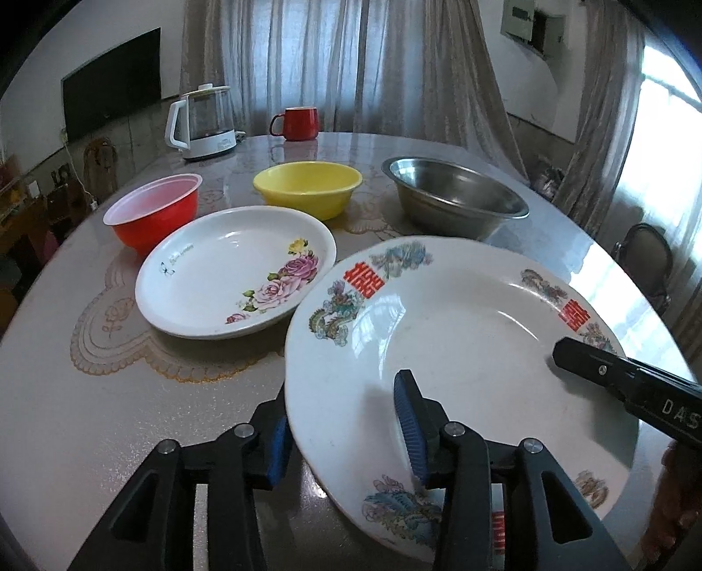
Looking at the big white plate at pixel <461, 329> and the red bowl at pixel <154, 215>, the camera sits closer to the big white plate.
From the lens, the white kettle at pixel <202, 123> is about 16.5 inches away.
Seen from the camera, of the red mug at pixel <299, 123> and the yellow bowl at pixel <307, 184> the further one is the red mug.
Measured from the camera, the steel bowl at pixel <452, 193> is 12.5 inches away.
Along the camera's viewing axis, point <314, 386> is 4.0 inches out.
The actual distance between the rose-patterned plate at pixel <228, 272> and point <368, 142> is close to 22.0 inches.
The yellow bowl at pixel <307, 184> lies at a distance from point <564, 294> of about 11.6 inches.
